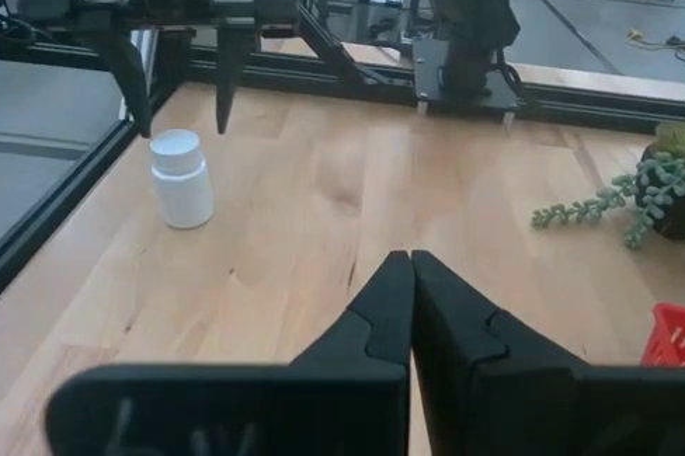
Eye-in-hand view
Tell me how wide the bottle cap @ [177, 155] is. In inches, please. The span of the bottle cap @ [177, 155] from edge to edge is 1.2 in.
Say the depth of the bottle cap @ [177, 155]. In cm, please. From where the picture was taken, the bottle cap @ [177, 155] is about 32.4 cm away.
